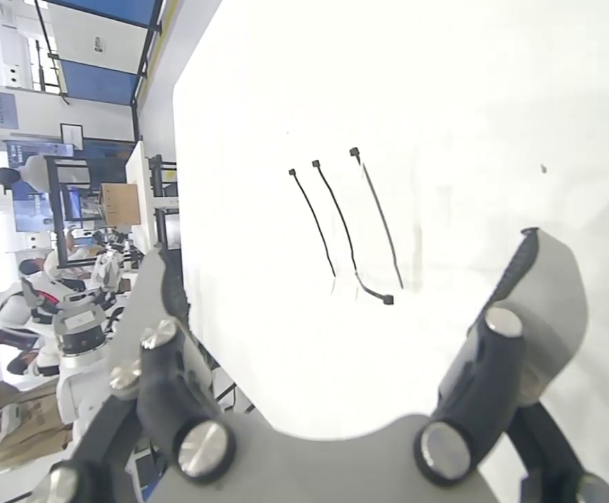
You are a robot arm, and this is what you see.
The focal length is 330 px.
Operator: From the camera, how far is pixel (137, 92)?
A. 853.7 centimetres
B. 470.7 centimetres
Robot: B
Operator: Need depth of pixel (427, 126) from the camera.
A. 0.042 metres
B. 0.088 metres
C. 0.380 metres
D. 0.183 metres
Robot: D
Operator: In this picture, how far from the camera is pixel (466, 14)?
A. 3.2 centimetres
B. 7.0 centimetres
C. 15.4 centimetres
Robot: C
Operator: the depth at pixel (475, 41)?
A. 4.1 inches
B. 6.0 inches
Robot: B
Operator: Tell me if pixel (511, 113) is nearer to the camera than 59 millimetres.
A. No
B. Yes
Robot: A
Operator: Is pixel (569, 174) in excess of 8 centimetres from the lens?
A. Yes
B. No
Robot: A
